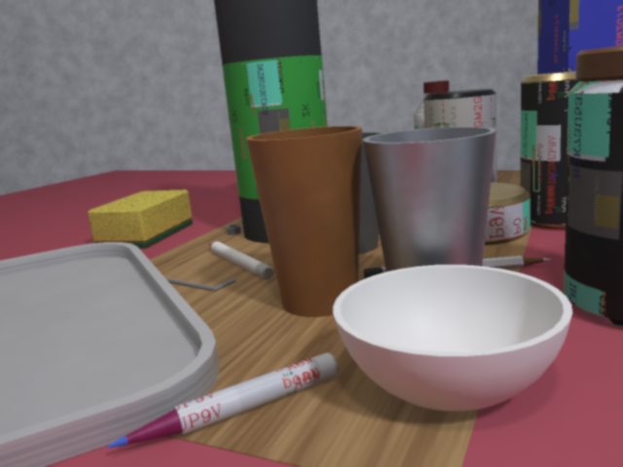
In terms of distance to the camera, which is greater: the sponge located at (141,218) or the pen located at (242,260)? The sponge
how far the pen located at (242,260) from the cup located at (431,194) About 18.7 cm
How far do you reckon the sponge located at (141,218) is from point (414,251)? About 30.2 cm
